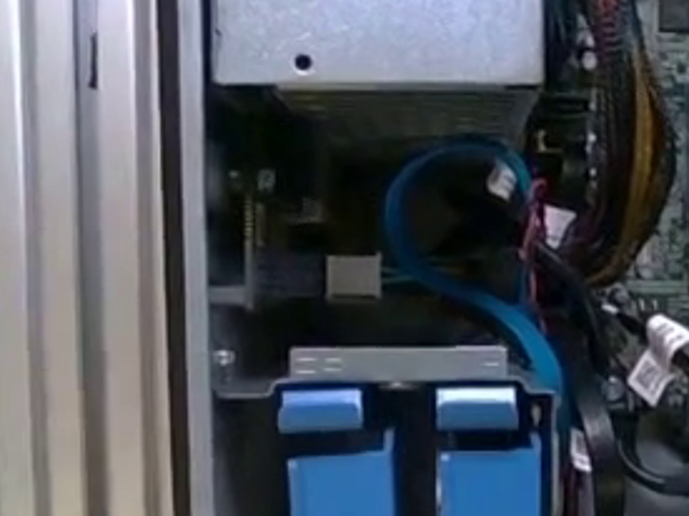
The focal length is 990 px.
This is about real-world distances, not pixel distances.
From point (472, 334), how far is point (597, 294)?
0.046 metres

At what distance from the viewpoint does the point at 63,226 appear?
1.206ft

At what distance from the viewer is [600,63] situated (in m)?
0.258

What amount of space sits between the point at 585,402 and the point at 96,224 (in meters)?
0.202

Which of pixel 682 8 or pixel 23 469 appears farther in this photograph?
pixel 23 469

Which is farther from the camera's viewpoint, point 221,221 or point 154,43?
point 154,43

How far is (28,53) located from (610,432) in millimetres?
248

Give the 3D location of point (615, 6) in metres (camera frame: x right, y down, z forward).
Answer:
(0.070, -0.065, 0.256)

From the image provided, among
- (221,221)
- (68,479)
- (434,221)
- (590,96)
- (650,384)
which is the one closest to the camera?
(221,221)

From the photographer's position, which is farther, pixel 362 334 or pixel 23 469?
pixel 23 469

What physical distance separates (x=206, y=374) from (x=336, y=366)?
0.086ft

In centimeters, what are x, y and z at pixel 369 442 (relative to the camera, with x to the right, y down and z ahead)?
(0.5, 3.8, 20.2)

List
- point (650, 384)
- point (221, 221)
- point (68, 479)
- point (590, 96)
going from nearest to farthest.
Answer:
point (221, 221) → point (650, 384) → point (590, 96) → point (68, 479)

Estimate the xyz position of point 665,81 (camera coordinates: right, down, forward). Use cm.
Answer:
(10.7, -5.9, 32.7)

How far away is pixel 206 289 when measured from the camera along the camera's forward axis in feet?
0.628

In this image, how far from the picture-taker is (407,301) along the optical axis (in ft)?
0.851

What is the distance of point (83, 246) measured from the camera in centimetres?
36.7

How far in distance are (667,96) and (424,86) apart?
0.166 m

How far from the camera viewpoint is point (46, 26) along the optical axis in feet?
1.216

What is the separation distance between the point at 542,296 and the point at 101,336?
0.576ft

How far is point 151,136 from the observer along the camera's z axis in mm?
366

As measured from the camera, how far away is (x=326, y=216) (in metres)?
0.255

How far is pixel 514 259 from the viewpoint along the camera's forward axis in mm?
258
